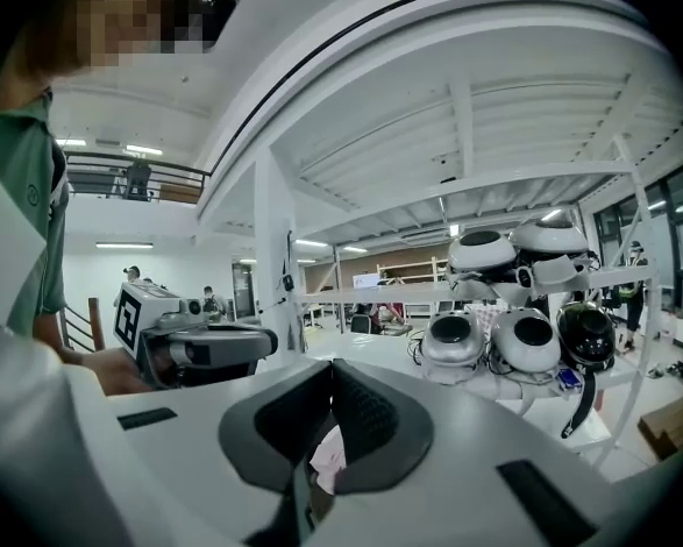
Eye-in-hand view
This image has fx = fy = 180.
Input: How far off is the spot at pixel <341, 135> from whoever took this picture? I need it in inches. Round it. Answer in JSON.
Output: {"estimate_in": 55}
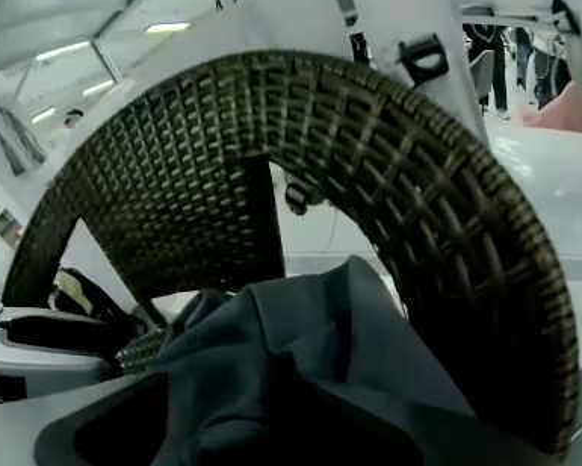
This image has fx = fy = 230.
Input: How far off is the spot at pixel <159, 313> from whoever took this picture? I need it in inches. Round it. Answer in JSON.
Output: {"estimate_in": 12}
